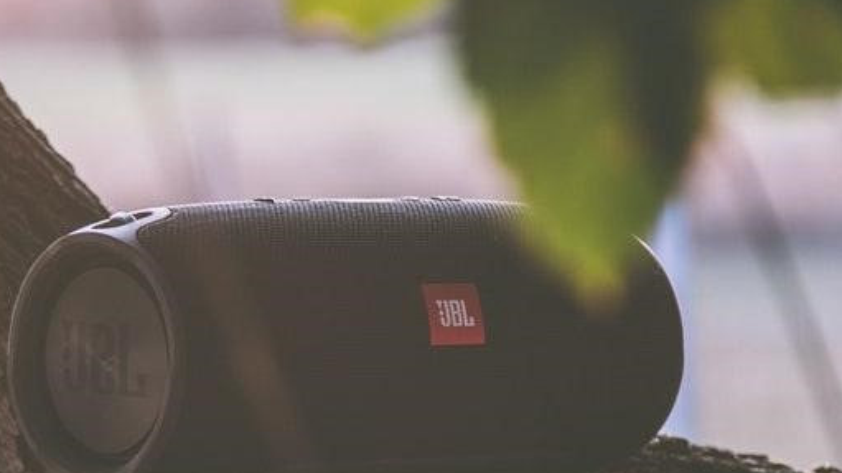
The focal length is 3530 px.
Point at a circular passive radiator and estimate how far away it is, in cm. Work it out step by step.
Pixel: (106, 361)
Endpoints: (102, 266), (111, 458)
Apparent size = √((111 - 102)² + (458 - 266)²) = 192 px
True size ≈ 8.1 cm
Depth = focal length × true size / apparent size = 3530 × 8.1 / 192 = 148.9 cm
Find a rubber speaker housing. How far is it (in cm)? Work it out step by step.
Pixel: (332, 350)
Endpoints: (9, 350), (679, 350)
Apparent size = 679 - 9 = 670 px
True size ≈ 28.1 cm
Depth = focal length × true size / apparent size = 3530 × 28.1 / 670 = 148.0 cm
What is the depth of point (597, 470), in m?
1.571
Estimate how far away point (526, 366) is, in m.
1.499
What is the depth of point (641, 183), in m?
0.884
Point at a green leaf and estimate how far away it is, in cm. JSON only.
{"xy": [579, 30], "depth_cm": 88.3}
